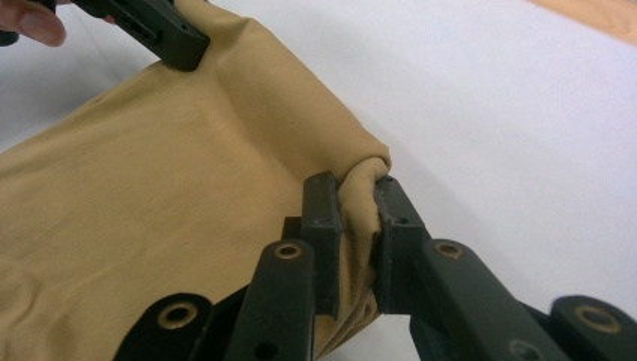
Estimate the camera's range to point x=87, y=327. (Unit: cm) Roughly 12.0 centimeters from the viewpoint.
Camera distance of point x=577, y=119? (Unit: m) The depth is 0.199 meters.
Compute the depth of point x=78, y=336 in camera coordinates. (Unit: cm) Point x=78, y=336 sits about 11.8 centimeters away.
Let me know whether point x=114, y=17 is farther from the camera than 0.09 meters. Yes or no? yes
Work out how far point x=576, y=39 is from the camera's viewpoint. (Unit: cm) Maybe 24.0 centimeters.
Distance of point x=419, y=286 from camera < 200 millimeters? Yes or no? yes
